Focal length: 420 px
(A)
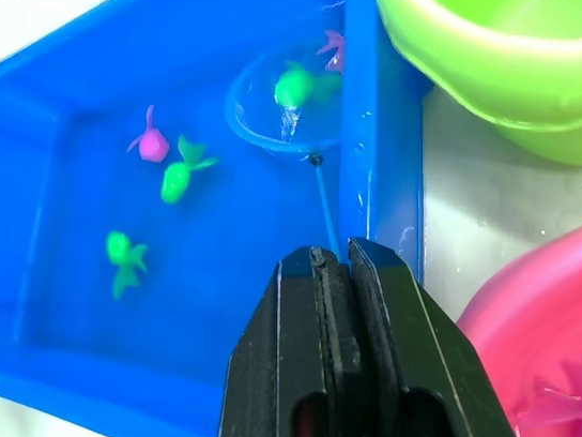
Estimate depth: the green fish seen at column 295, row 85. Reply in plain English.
The camera sees the green fish seen at column 295, row 85 at a depth of 19.0 cm.

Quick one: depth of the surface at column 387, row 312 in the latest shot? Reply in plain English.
The camera is separated from the surface at column 387, row 312 in the latest shot by 6.3 cm.

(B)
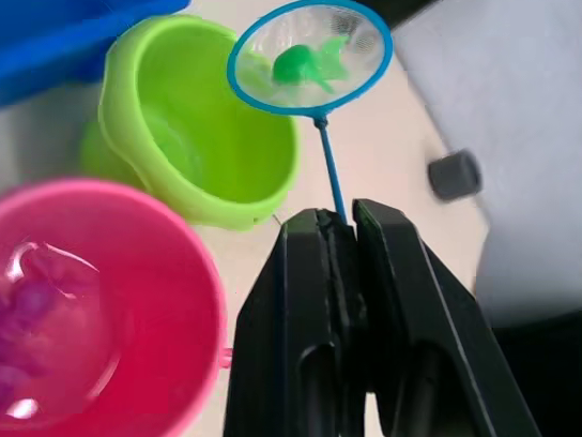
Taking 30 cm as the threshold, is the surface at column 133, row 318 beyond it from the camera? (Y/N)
N

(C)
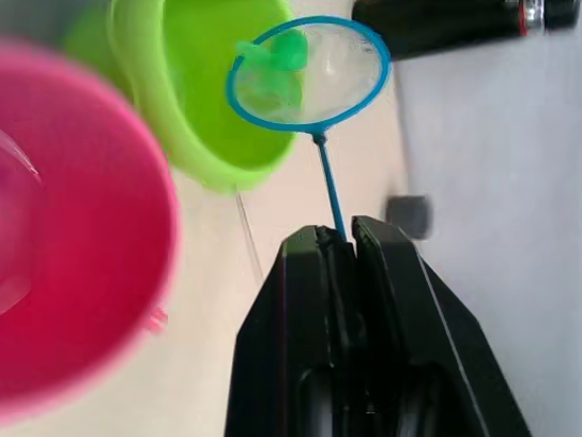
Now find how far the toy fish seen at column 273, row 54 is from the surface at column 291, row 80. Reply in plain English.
The toy fish seen at column 273, row 54 lies at a distance from the surface at column 291, row 80 of about 1.8 cm.

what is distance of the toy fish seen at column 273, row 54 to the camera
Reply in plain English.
The camera sees the toy fish seen at column 273, row 54 at a depth of 19.5 cm.

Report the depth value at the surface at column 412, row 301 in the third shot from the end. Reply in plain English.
Along the camera's viewing axis, the surface at column 412, row 301 in the third shot from the end is 6.6 cm out.

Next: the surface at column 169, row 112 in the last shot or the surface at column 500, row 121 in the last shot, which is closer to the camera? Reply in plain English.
Between the surface at column 169, row 112 in the last shot and the surface at column 500, row 121 in the last shot, the one more in the foreground is the surface at column 169, row 112 in the last shot.

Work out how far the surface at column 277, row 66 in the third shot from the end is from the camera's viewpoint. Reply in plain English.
The z-distance from the camera to the surface at column 277, row 66 in the third shot from the end is 20.5 cm.

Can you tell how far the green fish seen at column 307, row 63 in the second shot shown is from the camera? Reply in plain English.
The distance between the lens and the green fish seen at column 307, row 63 in the second shot shown is 18.8 cm.

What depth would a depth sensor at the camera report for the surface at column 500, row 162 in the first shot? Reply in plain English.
The camera sees the surface at column 500, row 162 in the first shot at a depth of 15.8 cm.

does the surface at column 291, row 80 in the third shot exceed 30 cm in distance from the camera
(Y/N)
N

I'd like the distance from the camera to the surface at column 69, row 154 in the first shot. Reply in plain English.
The surface at column 69, row 154 in the first shot appears at a camera distance of 29.9 cm.

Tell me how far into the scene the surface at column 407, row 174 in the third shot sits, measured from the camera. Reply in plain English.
From the look of it, the surface at column 407, row 174 in the third shot is 69.5 cm from the camera.

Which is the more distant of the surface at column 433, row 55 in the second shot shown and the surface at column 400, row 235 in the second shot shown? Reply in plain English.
Of the surface at column 433, row 55 in the second shot shown and the surface at column 400, row 235 in the second shot shown, the more remote from the camera is the surface at column 433, row 55 in the second shot shown.

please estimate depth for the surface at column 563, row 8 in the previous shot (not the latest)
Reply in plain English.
The estimated depth of the surface at column 563, row 8 in the previous shot (not the latest) from the camera is 49.8 cm.

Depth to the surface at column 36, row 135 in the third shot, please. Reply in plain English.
The camera is separated from the surface at column 36, row 135 in the third shot by 16.9 cm.

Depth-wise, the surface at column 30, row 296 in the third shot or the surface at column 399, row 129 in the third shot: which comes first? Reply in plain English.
Comparing how far the surface at column 30, row 296 in the third shot and the surface at column 399, row 129 in the third shot are from the camera, the nearer is the surface at column 30, row 296 in the third shot.

